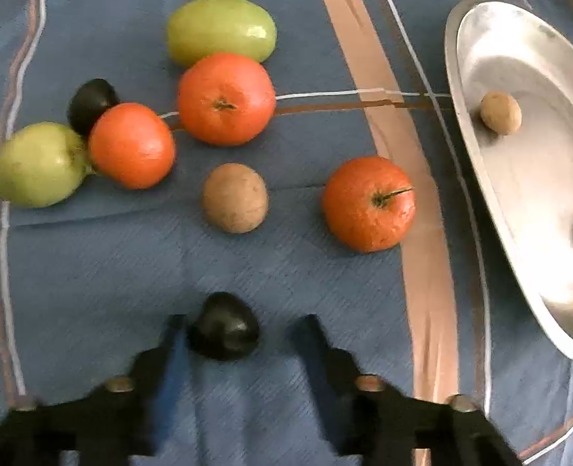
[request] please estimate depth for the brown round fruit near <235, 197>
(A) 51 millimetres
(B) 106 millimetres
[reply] (B) 106 millimetres
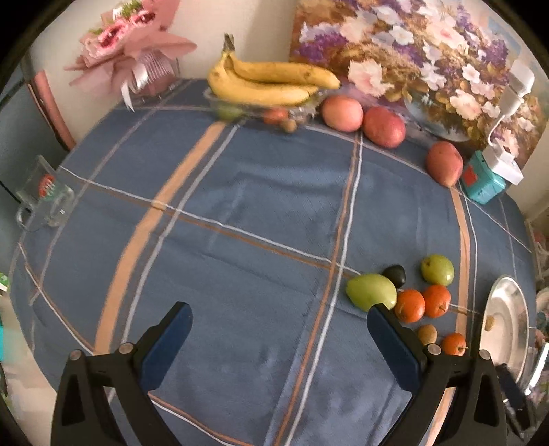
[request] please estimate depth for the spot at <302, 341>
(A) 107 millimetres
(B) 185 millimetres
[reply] (B) 185 millimetres
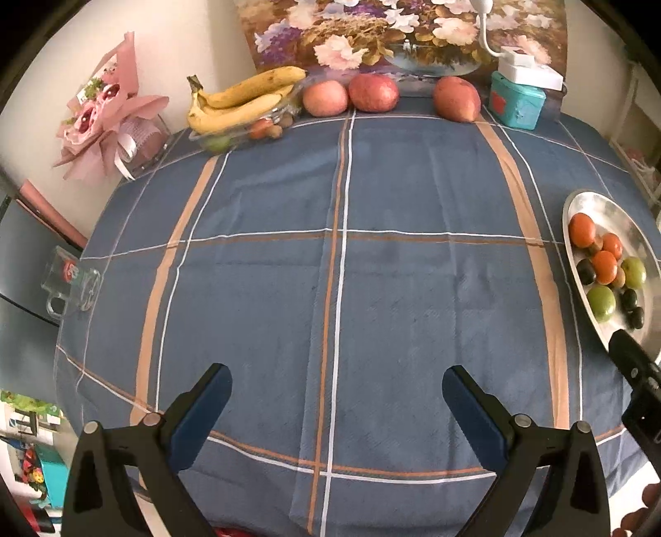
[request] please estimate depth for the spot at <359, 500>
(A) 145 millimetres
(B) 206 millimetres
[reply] (A) 145 millimetres
